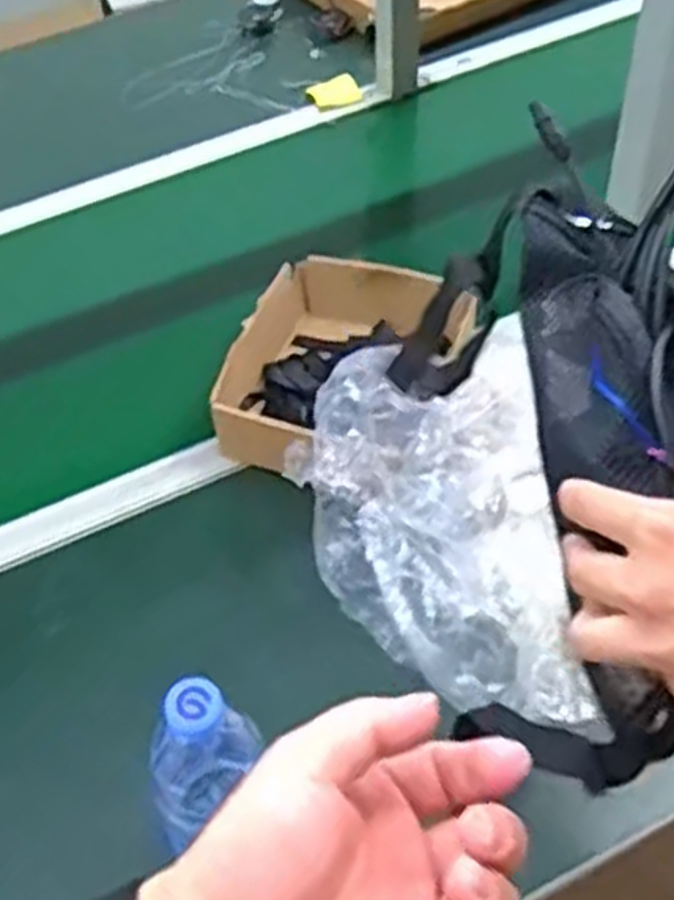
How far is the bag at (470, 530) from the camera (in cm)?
78.0
